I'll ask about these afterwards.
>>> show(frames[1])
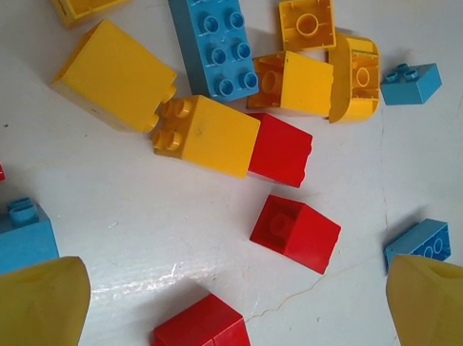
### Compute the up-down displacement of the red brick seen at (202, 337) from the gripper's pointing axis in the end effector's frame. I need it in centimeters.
down 9.8

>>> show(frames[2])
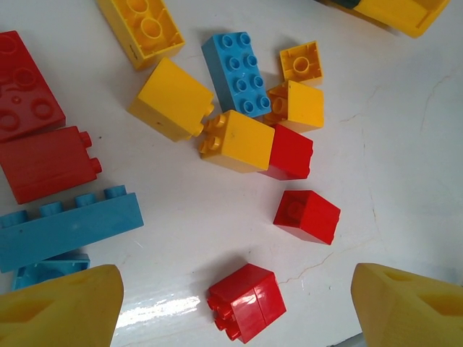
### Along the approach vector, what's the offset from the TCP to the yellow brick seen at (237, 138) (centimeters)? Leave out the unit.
11.1

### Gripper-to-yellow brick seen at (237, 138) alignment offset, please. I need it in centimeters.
right 0.1, up 1.0

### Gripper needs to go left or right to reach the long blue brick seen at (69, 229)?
left

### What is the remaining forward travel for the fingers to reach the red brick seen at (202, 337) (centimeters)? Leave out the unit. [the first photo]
5.4

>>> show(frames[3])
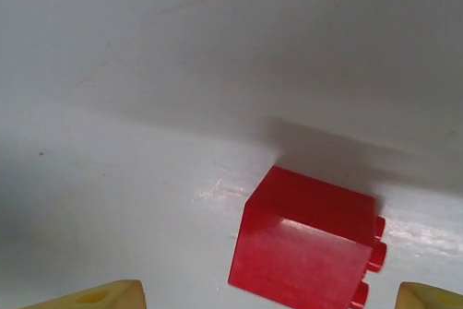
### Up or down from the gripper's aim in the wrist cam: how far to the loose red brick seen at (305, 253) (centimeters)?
up 0.3

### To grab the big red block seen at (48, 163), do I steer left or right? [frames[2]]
left

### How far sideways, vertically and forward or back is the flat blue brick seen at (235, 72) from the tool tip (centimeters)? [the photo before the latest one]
left 0.0, up 4.8, forward 14.8

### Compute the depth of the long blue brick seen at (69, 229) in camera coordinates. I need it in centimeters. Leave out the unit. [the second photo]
13.6

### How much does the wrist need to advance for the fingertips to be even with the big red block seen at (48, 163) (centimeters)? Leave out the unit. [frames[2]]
6.4

